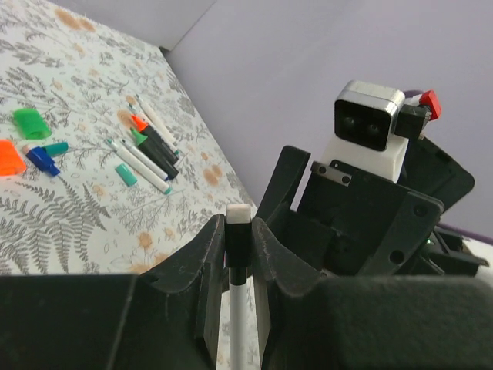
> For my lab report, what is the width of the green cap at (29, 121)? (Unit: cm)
2.7 cm, roughly.
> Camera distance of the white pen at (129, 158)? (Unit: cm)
Looks like 41.7 cm.
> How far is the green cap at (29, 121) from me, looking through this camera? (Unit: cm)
Roughly 31.7 cm.
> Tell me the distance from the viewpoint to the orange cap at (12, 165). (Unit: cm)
Close to 27.8 cm.
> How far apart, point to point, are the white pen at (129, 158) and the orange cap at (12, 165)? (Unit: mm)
About 152 mm apart.
